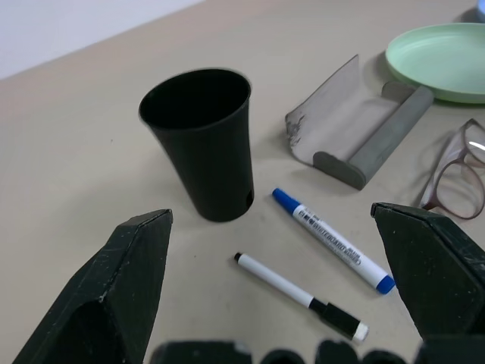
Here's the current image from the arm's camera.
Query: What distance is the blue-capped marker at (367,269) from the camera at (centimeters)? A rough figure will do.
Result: That's 21cm.
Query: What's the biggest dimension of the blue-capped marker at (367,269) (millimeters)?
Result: Looks like 117mm.
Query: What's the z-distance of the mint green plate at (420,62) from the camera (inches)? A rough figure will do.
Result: That's 14in.
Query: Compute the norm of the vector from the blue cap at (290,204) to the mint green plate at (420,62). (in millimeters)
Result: Around 269mm.
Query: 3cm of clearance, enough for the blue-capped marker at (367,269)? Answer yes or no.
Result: Yes
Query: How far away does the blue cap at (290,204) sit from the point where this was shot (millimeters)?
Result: Somewhere near 254mm.
